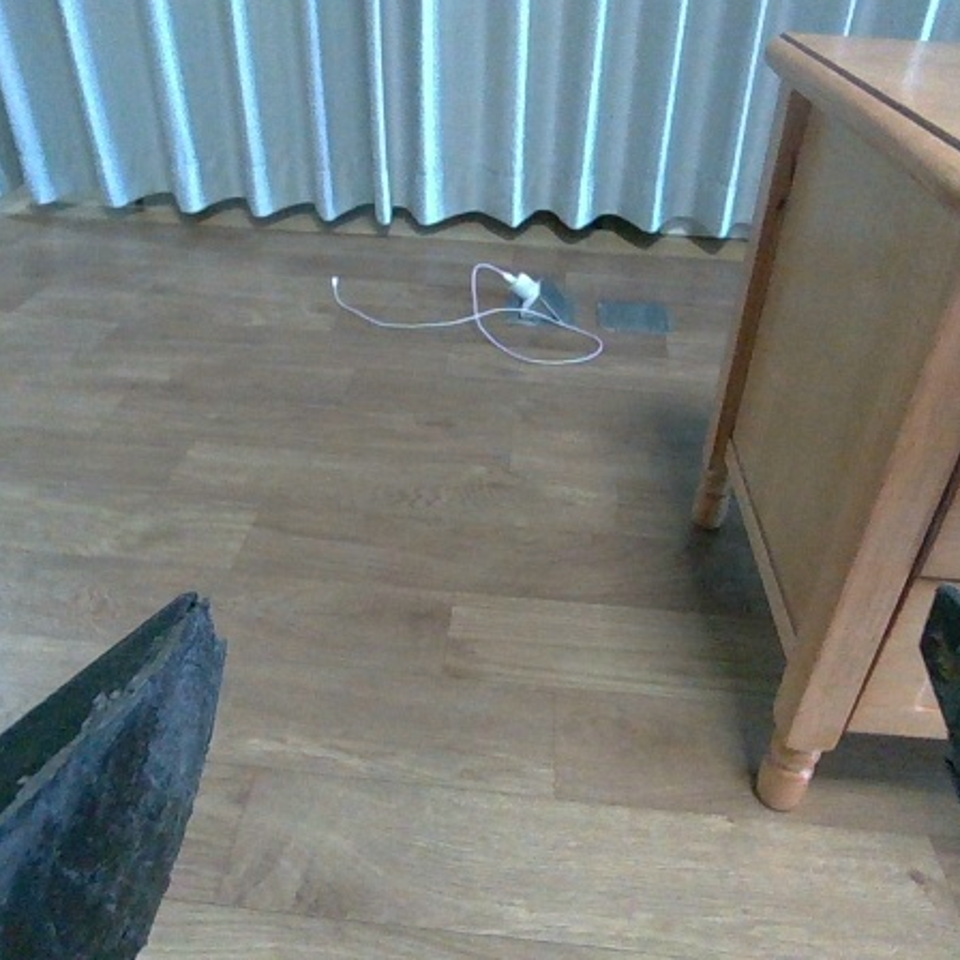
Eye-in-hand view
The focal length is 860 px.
(1) Rotating the image by a full turn, which half holds the dresser, right or left?
Solution: right
(2) Does moving the dresser to the image centre require increasing its x-coordinate?
Solution: no
